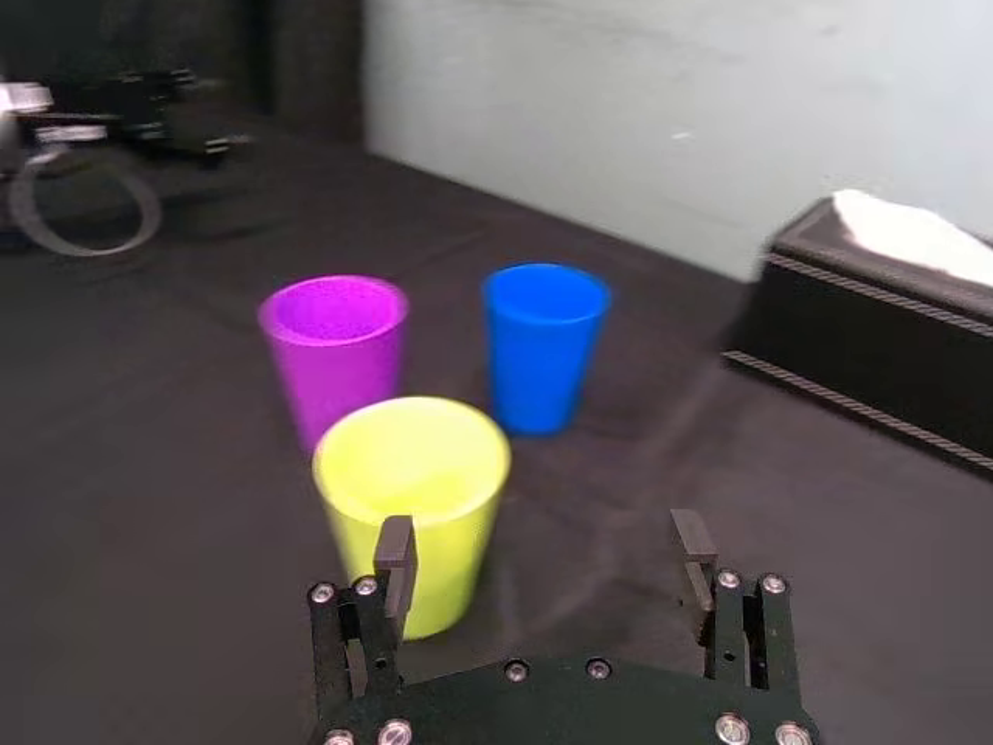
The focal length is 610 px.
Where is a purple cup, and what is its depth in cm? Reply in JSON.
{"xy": [332, 329], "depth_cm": 32.9}
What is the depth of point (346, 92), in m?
0.936
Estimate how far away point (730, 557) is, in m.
0.294
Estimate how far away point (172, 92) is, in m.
0.485
